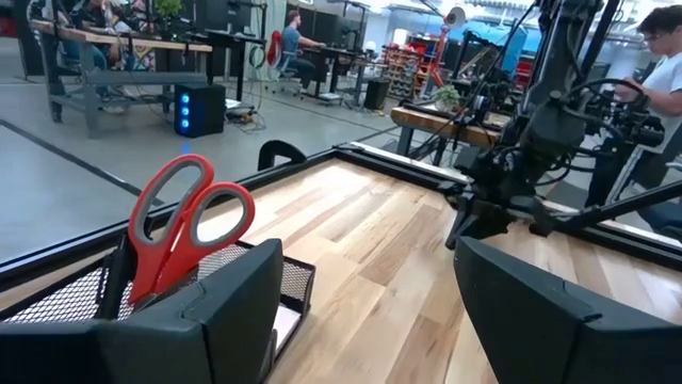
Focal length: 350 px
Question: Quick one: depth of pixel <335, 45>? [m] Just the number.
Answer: 5.09

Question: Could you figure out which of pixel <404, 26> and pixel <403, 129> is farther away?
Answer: pixel <404, 26>

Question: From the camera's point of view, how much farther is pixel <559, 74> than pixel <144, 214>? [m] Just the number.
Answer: 0.26

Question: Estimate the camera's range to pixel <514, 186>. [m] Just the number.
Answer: 0.48

